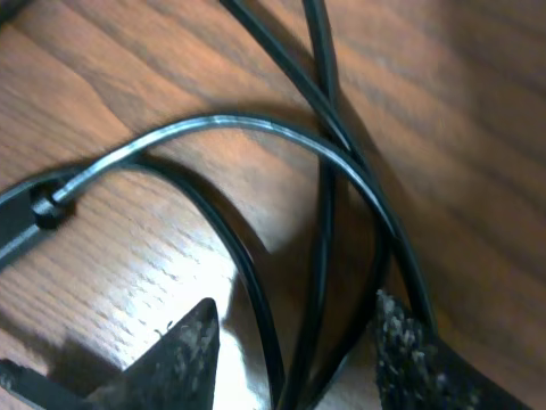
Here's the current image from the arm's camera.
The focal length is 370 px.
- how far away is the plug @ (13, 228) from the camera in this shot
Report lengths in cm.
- Around 10.9cm
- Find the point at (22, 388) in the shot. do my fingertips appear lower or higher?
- Higher
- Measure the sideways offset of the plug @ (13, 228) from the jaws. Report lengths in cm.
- 8.2cm to the left
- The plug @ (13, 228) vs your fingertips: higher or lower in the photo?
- Higher
